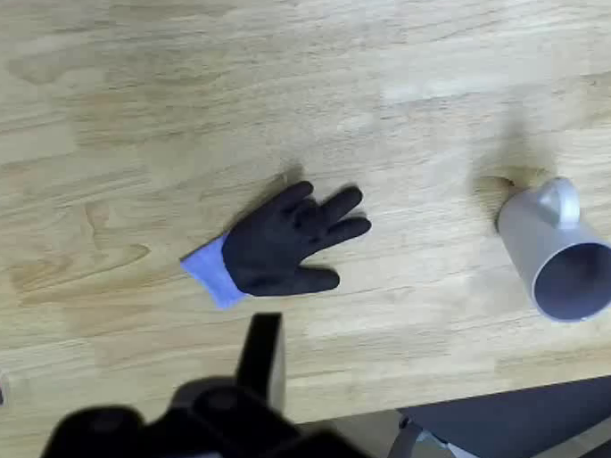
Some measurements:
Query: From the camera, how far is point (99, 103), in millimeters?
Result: 599
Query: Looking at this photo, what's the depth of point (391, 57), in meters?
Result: 0.588
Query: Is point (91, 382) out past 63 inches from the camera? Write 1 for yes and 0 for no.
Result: 0
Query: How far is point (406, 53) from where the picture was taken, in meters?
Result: 0.587
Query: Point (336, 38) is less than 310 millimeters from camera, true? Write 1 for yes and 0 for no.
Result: 0
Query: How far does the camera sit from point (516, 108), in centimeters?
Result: 61.3
